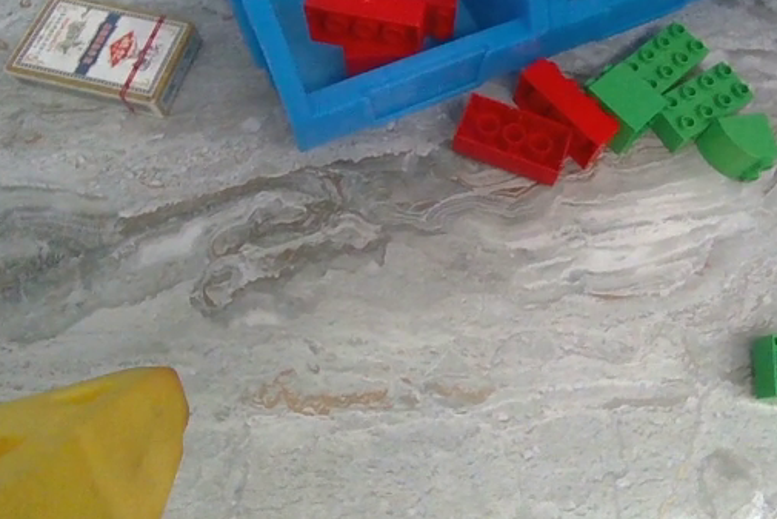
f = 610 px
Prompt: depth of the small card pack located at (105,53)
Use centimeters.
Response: about 34.8 centimeters

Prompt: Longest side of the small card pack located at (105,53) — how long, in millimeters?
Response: about 92 millimeters

